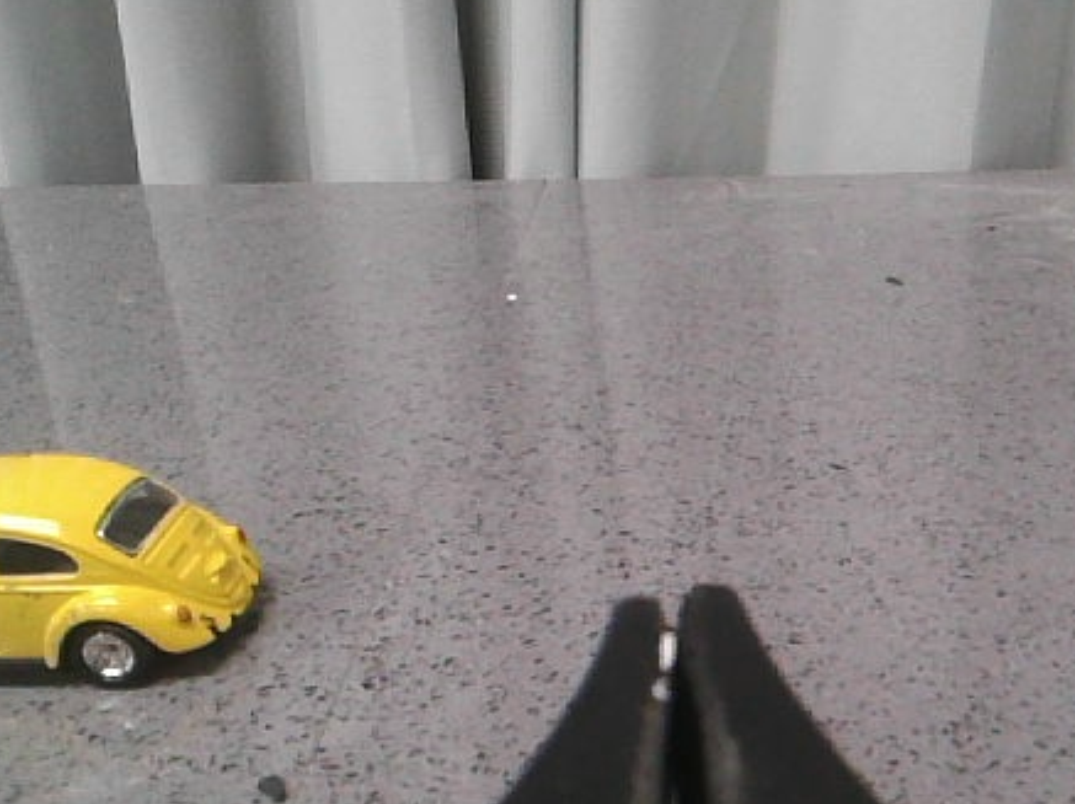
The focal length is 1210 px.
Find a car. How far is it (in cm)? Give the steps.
Position in the image: (57, 559)
Edges: (58, 668), (88, 459)
Apparent span = sqrt((88 - 58)**2 + (668 - 459)**2) = 211 px
Actual span ~ 4.8 cm
Depth = focal length * actual span / apparent span = 1210 * 4.8 / 211 = 27.5 cm
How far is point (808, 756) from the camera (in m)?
0.08
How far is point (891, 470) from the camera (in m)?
0.35
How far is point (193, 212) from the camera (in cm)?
63.3
